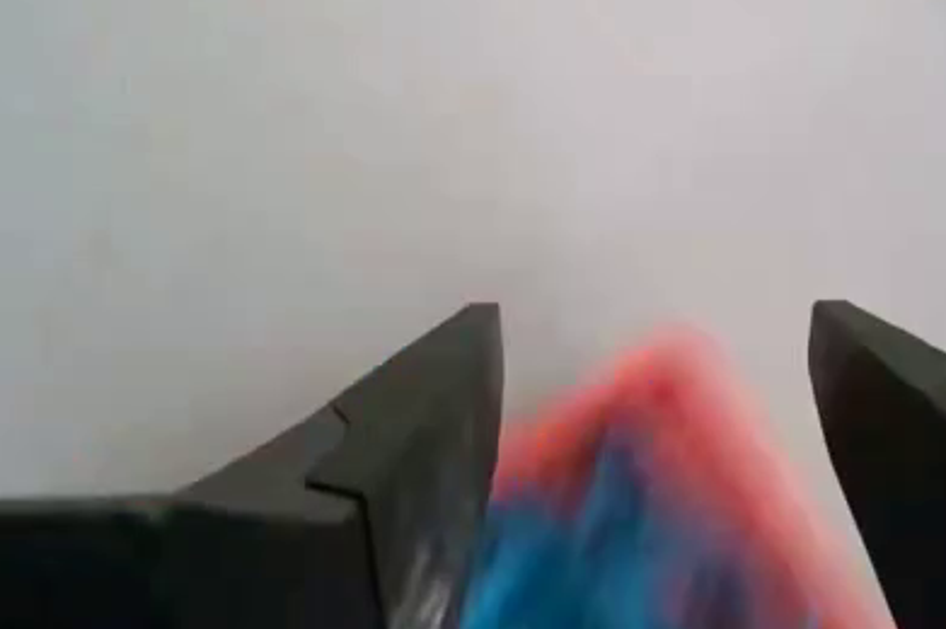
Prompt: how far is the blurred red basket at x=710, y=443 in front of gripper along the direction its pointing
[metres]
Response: Approximately 0.080 metres.

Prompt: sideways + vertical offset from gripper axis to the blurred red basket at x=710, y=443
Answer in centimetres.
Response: It's 2.2 centimetres right and 7.9 centimetres down in the gripper's frame.

